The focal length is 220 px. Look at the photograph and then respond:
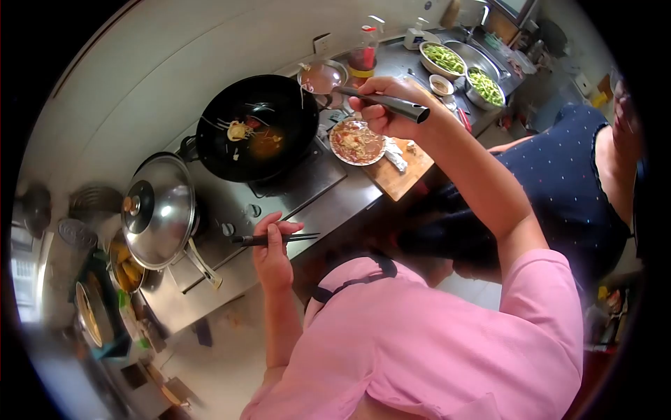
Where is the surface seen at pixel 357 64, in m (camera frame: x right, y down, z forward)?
(0.132, -0.536, 0.660)

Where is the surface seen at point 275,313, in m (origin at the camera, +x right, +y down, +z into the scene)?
(-0.079, 0.176, 0.326)

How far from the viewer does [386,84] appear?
0.228 m

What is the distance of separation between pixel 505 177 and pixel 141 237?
82.2cm

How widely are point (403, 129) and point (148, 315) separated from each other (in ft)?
3.309

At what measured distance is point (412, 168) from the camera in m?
0.680

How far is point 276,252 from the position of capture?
1.024ft

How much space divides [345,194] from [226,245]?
47.4cm

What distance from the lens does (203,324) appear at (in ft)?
3.957

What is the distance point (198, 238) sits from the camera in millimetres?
690

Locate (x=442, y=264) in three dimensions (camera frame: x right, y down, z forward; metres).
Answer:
(0.836, 0.386, 1.281)

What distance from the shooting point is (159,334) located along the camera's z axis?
1.781 feet

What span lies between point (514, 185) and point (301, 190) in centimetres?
58.4

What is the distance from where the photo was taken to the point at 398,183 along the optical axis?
26.24 inches

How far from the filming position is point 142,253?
46.9cm

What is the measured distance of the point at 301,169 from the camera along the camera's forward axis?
2.276ft

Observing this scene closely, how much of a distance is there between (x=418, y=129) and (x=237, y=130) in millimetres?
574
